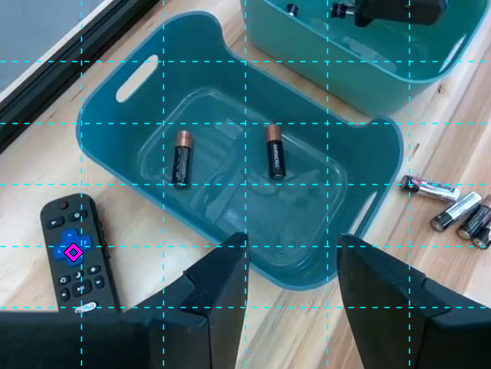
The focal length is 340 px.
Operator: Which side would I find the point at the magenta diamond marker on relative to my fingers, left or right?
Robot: Left.
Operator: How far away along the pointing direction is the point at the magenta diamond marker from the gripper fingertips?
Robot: About 125 mm.
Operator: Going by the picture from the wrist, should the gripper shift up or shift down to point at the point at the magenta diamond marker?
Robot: Down.
